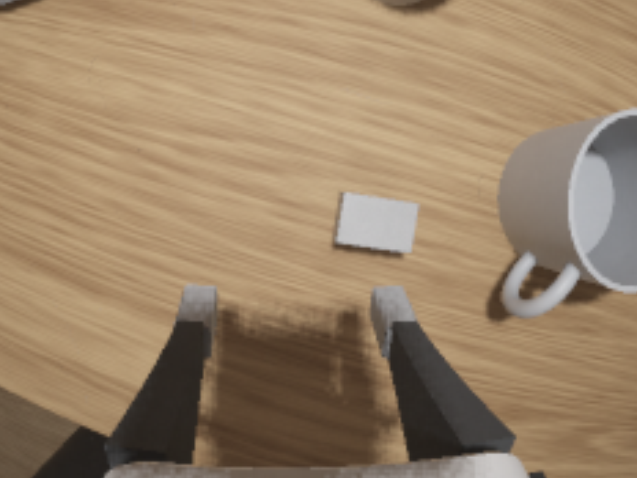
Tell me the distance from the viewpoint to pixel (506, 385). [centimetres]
About 32.0 centimetres.
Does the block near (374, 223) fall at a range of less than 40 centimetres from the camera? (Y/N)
Y.
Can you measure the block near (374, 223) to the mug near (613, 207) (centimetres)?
About 17.4 centimetres.
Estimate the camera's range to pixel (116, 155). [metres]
About 0.294 metres.
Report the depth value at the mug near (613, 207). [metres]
About 0.306 metres.
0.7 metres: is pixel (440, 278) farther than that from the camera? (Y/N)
N.
